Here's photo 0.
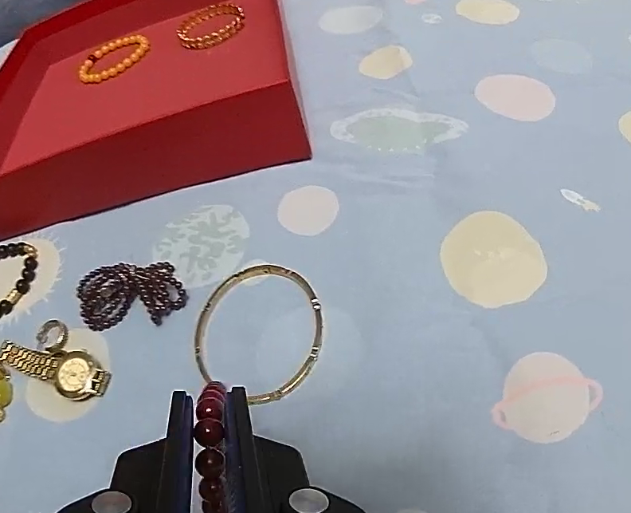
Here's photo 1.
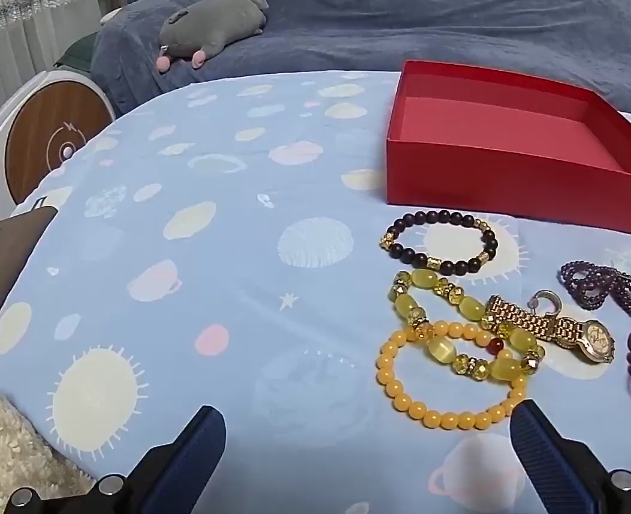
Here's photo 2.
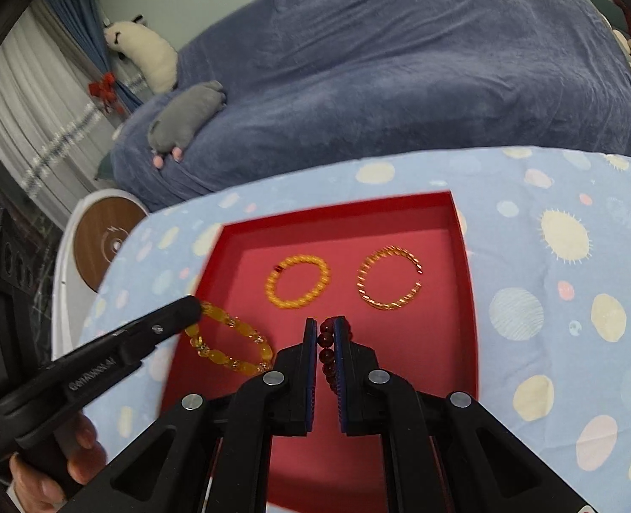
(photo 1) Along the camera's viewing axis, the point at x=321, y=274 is 8 in out.
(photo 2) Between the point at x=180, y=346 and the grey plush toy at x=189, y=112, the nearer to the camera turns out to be the point at x=180, y=346.
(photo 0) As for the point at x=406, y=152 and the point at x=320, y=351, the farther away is the point at x=406, y=152.
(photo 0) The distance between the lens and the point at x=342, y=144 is 10 in.
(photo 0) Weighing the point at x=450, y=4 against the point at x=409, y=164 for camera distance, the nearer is the point at x=409, y=164.
